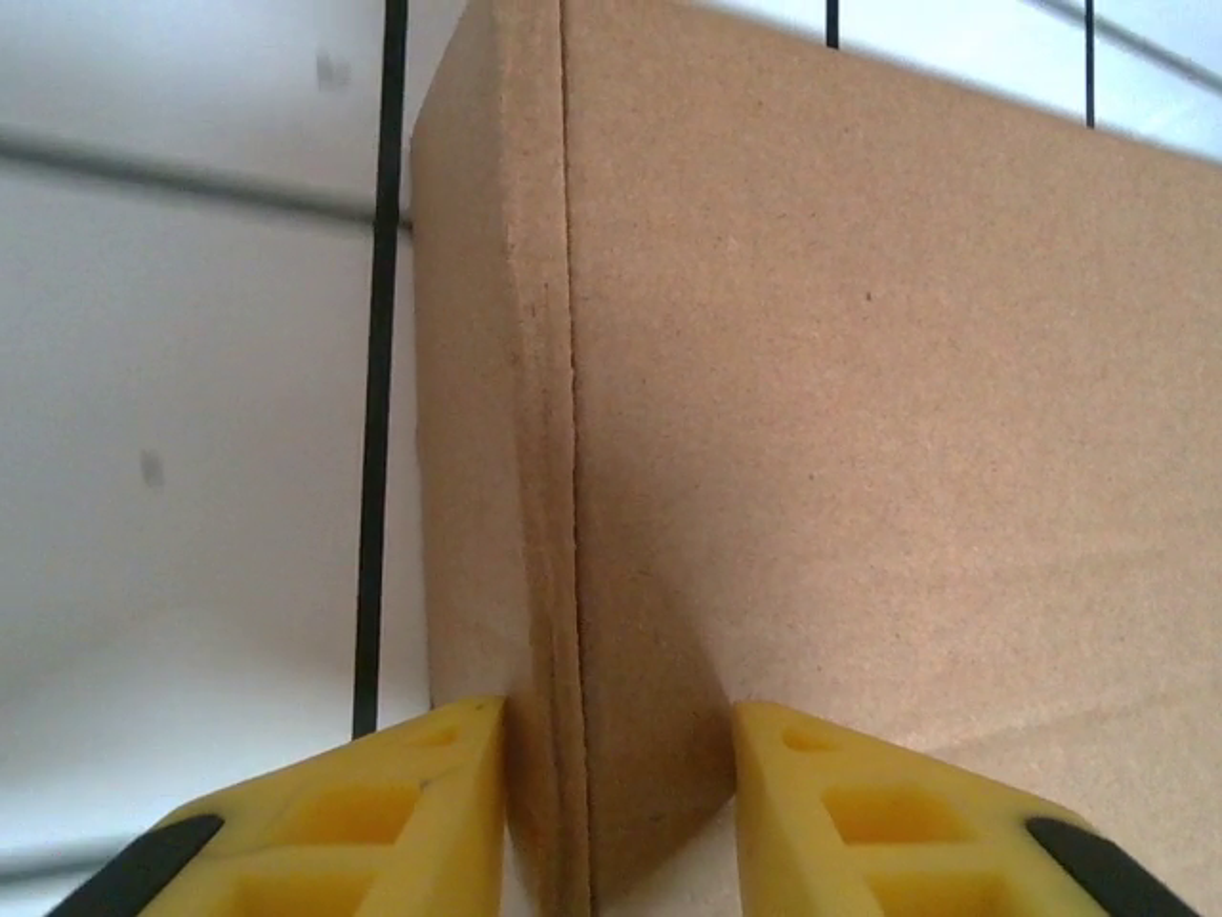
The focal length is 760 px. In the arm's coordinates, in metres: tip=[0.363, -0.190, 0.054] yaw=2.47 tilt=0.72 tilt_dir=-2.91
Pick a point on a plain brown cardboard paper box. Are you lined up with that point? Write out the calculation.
Plain brown cardboard paper box: pixel (879, 383)
Where the gripper would land, going straight down: (618, 738)
Gap right in the image: about 0.048 m
Gap up in the image: about 0.049 m
Image right, in the arm's axes = (cos(yaw), sin(yaw)) = (cos(2.47), sin(2.47)) = (-0.783, 0.622)
Image up, in the arm's axes = (-sin(yaw), cos(yaw)) = (-0.622, -0.783)
Move = gap right * image right + gap up * image up = 0.048 * (-0.783, 0.622) + 0.049 * (-0.622, -0.783) = (-0.068, -0.009) m
New position = tip + move = (0.363, -0.190) + (-0.068, -0.009) = (0.295, -0.199) m
Distance to move = sqrt((-0.068)^2 + (-0.009)^2) = 0.069 m
Lined up (within 0.02 m)? 0.069 >= 0.02, so no
